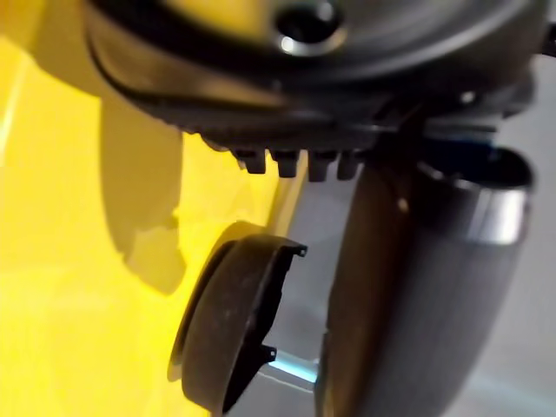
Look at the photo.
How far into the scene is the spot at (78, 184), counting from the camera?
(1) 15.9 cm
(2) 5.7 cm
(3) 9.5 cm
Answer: (3)
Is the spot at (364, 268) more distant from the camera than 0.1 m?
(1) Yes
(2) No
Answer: (2)
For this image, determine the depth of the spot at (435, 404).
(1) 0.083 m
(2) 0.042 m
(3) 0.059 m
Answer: (3)
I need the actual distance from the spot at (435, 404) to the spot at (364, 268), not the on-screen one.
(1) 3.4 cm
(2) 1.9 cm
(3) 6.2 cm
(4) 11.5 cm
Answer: (1)
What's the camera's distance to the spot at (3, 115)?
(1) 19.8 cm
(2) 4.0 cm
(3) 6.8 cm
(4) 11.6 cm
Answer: (3)
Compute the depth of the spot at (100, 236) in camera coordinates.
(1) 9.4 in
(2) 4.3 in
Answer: (2)
